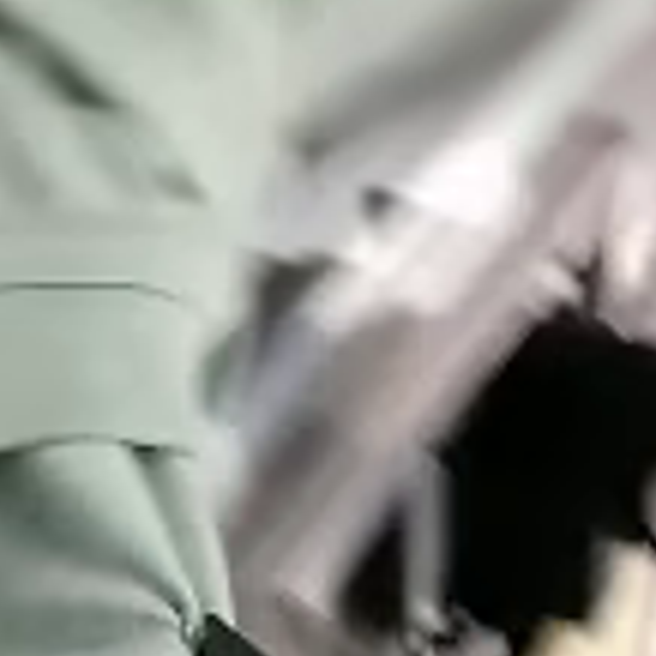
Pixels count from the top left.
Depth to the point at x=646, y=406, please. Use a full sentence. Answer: The camera is separated from the point at x=646, y=406 by 22.3 inches.
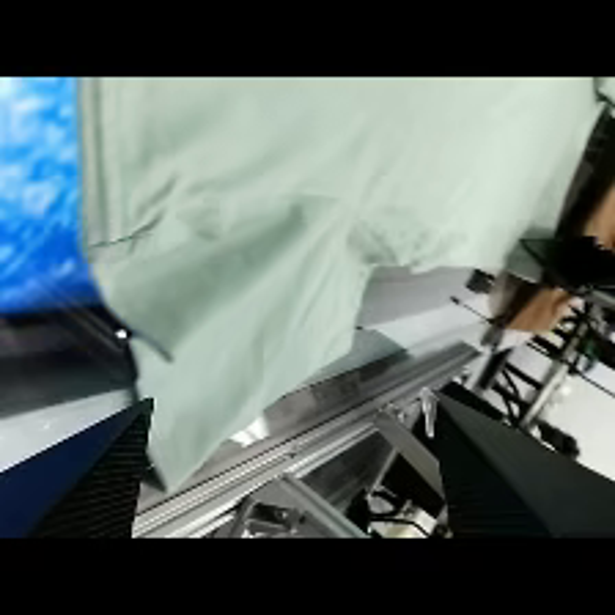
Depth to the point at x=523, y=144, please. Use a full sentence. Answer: The camera is separated from the point at x=523, y=144 by 20.9 inches.
